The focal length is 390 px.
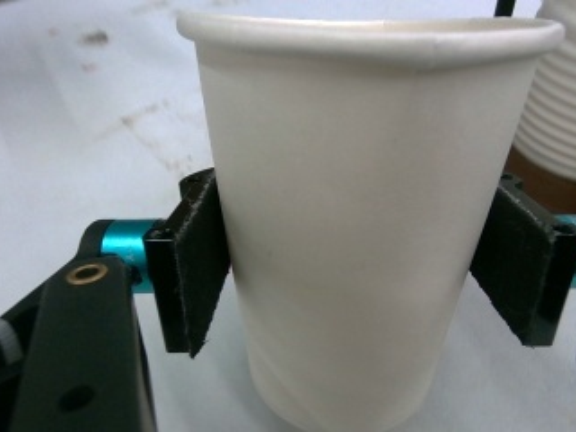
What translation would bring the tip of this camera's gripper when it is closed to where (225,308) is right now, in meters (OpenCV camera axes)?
(-0.039, 0.028, 0.035)

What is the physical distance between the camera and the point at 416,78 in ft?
0.15

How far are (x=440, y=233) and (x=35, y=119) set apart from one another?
0.28 meters

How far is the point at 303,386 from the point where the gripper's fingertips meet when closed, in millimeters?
42

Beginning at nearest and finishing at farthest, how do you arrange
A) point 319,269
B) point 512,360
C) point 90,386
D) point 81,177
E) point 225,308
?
point 90,386
point 319,269
point 512,360
point 225,308
point 81,177

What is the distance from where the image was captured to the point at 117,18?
36.8 cm

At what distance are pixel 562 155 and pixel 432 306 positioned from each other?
123mm

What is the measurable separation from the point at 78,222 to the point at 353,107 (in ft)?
0.57

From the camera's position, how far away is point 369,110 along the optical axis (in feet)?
0.16

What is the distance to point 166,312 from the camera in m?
0.07

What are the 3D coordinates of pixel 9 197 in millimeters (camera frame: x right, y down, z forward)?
(-140, -10, 206)

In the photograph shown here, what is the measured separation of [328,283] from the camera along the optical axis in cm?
6.8

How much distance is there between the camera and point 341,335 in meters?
0.07

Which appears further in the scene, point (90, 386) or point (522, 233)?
point (522, 233)

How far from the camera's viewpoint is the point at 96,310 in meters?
0.06

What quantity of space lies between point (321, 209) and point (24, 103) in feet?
0.95

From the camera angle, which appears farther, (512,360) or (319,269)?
(512,360)

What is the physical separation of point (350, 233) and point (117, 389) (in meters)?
0.04

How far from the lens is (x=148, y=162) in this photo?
0.21m

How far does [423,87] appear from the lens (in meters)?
0.05

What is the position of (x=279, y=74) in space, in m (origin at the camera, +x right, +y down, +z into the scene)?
(-0.001, -0.019, 0.052)

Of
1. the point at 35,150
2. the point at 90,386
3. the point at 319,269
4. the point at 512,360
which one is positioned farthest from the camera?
the point at 35,150

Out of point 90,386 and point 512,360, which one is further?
point 512,360

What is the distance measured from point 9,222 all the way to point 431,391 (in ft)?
0.65

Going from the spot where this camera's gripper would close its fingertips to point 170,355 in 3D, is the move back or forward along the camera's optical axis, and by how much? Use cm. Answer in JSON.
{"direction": "forward", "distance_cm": 2.6}

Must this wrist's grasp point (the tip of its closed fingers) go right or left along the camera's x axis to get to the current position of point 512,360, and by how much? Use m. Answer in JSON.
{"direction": "right", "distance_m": 0.055}

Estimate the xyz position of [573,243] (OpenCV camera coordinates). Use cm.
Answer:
(4.8, 0.5, 6.2)
